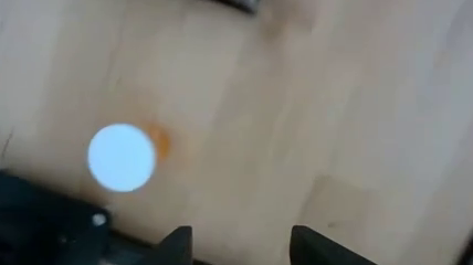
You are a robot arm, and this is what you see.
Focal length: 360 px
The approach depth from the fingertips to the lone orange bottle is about 128 mm.
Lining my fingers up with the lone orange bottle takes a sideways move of 65 mm to the left.
